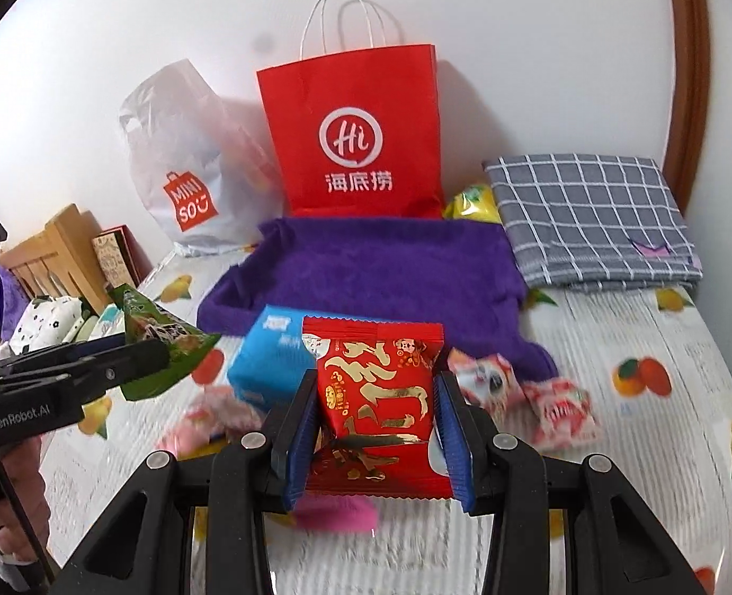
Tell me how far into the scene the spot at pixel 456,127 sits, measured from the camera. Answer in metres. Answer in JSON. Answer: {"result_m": 0.45}
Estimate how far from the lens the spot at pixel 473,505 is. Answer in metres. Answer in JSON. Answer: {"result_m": 0.06}
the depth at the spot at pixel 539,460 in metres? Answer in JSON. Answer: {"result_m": 0.06}
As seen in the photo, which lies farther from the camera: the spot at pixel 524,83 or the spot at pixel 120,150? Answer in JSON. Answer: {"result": "spot at pixel 120,150"}
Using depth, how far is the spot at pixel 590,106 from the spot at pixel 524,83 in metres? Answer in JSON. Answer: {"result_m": 0.12}
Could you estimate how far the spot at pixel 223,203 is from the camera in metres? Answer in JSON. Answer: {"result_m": 0.44}
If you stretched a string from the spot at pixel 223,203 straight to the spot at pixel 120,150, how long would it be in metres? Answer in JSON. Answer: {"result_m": 0.44}
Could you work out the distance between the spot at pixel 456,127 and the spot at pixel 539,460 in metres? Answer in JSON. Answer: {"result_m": 0.51}
